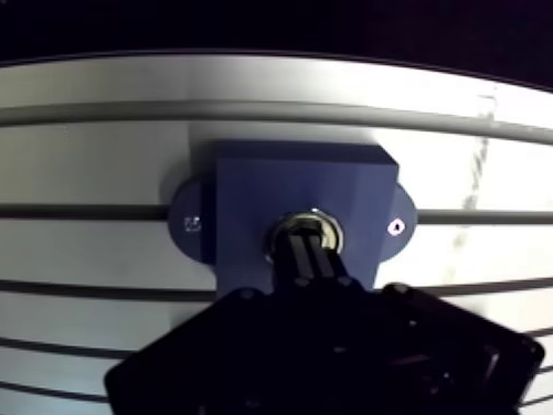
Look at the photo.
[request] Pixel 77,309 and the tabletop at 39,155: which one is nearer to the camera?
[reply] The tabletop at 39,155.
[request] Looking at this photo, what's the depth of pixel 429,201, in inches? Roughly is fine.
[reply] 8 in.
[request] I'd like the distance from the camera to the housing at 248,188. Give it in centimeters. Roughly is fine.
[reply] 17 cm.
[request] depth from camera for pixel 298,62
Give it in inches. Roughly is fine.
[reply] 7 in.
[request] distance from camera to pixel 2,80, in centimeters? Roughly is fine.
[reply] 16 cm.
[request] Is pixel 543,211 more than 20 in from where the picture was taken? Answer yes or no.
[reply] No.
